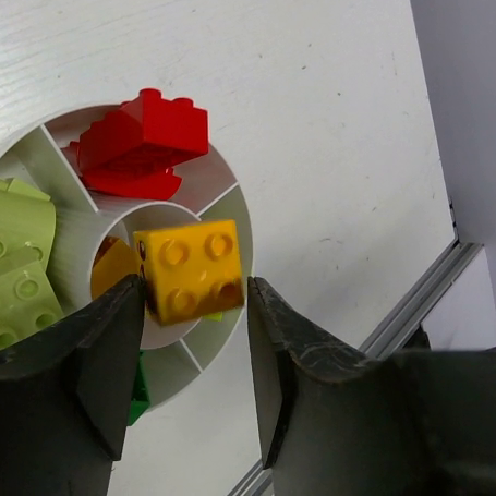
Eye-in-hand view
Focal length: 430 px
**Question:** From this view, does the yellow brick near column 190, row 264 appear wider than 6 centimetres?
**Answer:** nope

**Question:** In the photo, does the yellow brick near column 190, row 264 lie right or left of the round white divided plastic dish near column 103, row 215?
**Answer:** right

